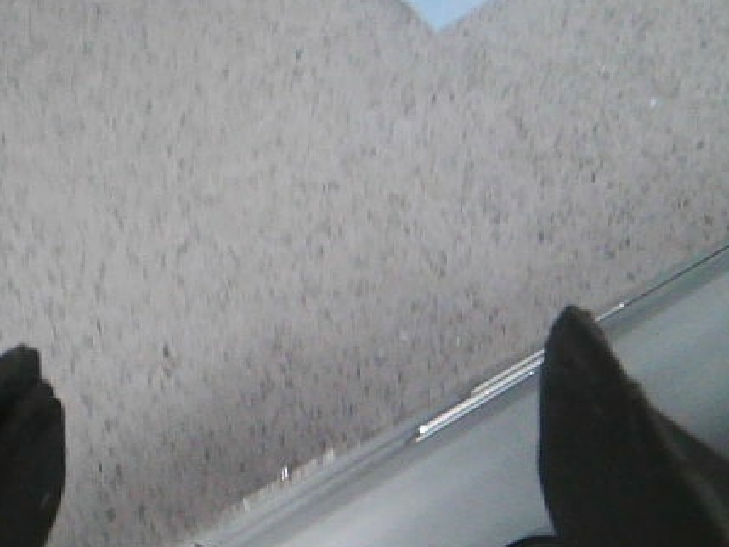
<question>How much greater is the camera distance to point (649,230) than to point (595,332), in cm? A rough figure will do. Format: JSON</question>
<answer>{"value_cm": 24}</answer>
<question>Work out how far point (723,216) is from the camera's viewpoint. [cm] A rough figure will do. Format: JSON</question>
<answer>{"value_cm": 35}</answer>
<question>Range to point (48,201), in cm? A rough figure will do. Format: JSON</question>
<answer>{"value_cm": 32}</answer>
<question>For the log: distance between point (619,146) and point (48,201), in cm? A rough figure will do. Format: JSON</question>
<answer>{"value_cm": 24}</answer>
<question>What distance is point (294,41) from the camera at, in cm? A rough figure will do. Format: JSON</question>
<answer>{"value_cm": 36}</answer>
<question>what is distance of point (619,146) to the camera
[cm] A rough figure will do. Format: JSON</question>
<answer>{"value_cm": 36}</answer>
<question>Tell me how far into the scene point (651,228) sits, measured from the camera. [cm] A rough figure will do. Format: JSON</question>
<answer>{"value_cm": 35}</answer>
